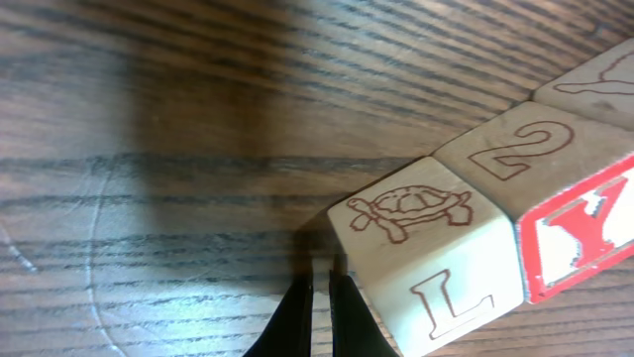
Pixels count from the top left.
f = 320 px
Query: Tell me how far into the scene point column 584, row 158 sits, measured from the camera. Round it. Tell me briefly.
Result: Roughly 7 cm.
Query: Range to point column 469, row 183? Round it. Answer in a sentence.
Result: I'd estimate 7 cm.
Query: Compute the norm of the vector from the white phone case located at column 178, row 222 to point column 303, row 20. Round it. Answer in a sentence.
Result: I can't find the white phone case in this picture.
